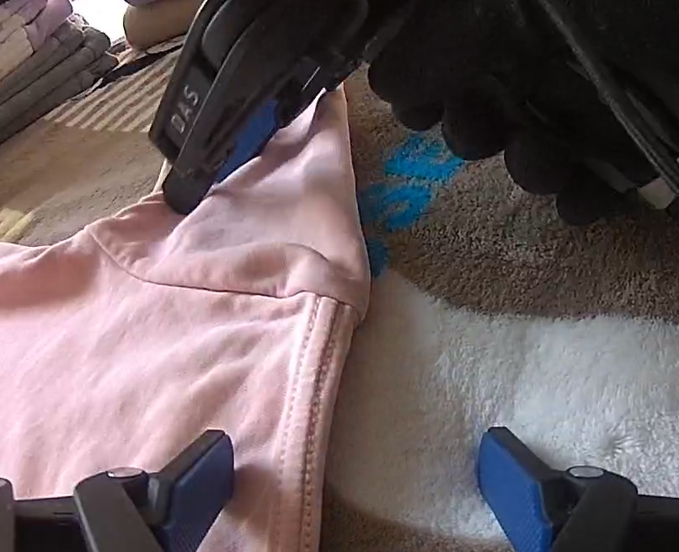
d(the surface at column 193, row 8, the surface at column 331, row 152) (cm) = 32.1
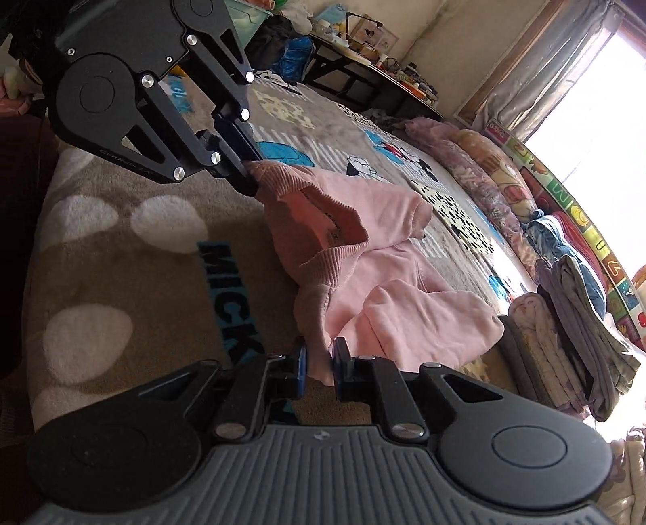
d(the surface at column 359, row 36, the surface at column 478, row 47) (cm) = 85.4
